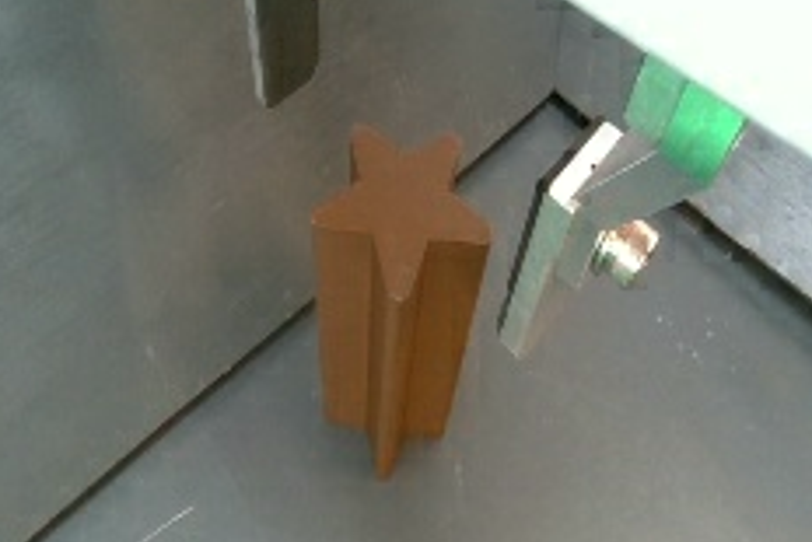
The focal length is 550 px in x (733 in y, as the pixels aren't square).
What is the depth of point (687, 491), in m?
0.230
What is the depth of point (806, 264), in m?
0.263
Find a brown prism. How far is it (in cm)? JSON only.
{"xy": [400, 260], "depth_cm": 15.6}
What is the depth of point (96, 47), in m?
0.211
